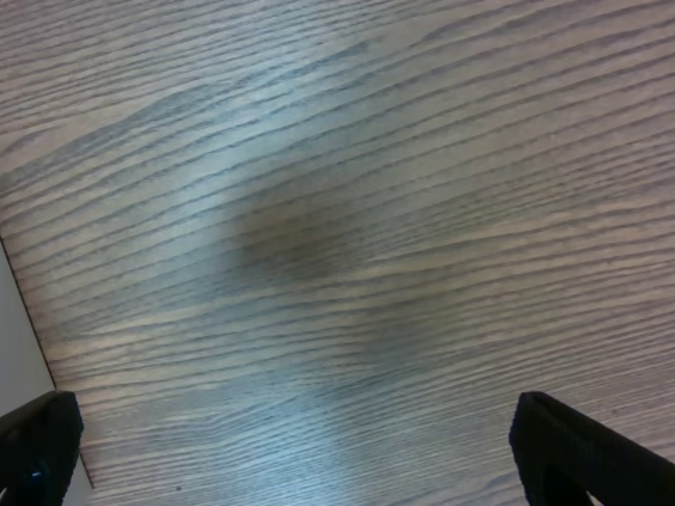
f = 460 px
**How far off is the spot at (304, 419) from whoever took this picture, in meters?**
Around 0.289 meters.

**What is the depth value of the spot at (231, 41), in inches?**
Somewhere near 9.5 inches.

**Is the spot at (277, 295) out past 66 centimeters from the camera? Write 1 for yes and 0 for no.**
0

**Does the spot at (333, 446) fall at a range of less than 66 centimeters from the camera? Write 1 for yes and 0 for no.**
1

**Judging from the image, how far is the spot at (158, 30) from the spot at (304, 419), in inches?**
That's roughly 9.6 inches.

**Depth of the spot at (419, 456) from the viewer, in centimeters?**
That's 30.3 centimeters.

